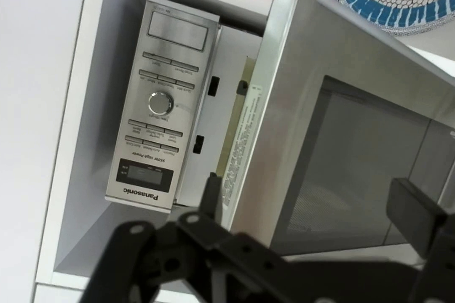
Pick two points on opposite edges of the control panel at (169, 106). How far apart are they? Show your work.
Real span ≈ 8.7 cm
Endpoints: (126, 97), (197, 113)
Span in pixels = √((197 - 126)² + (113 - 97)²) = 73 px
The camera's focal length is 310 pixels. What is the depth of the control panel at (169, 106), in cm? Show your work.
Depth = focal length · real span / span in pixels = 310 · 8.7 / 73 = 36.9 cm
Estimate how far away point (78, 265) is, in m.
0.44
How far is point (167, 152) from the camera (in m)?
0.39
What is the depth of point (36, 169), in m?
0.37
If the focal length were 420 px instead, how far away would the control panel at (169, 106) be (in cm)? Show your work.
Depth = focal length · real span / span in pixels = 420 · 8.7 / 73 = 50.1 cm
